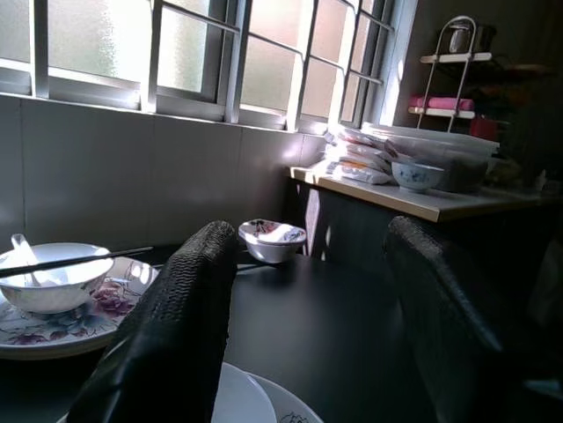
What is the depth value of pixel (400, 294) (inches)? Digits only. 3.6
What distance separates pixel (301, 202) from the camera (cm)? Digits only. 86.8
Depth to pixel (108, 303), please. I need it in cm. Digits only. 45.2
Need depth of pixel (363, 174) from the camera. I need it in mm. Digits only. 827
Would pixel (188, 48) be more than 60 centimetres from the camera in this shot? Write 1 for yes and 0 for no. 1
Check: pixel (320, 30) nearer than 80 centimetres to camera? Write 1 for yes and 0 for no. 0
